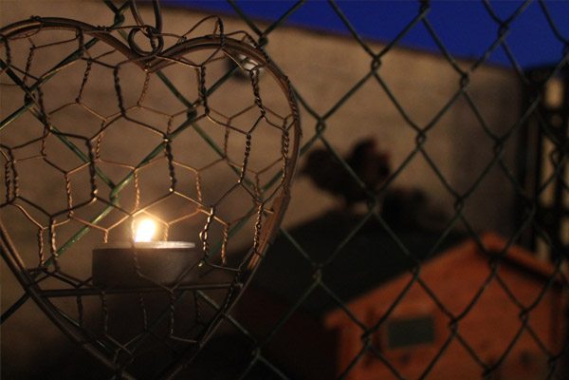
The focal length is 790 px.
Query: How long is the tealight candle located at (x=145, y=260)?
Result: 39 mm
